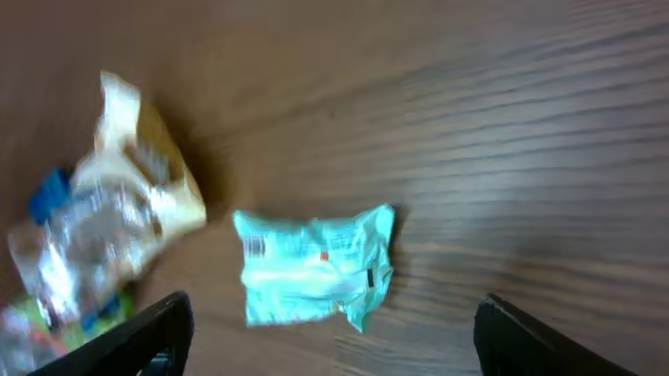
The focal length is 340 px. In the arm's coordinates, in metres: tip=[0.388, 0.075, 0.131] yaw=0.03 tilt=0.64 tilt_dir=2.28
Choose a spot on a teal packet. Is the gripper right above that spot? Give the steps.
Teal packet: at (317, 273)
Spot straight below the gripper: (422, 251)
Gap right in the picture ~ -0.057 m
Gap up in the picture ~ -0.012 m
Picture right, in the arm's axes = (cos(yaw), sin(yaw)) = (cos(0.03), sin(0.03)) = (1.000, 0.030)
Picture up, in the arm's axes = (-sin(yaw), cos(yaw)) = (-0.030, 1.000)
Move = gap right * picture right + gap up * picture up = -0.057 * (1.000, 0.030) + (-0.012) * (-0.030, 1.000) = (-0.057, -0.014) m
Goal = tip + move = (0.388, 0.075) + (-0.057, -0.014) = (0.331, 0.061) m
Length of the move = sqrt((-0.057)**2 + (-0.014)**2) = 0.059 m
Lined up (within 0.02 m)? 0.059 >= 0.02, so no
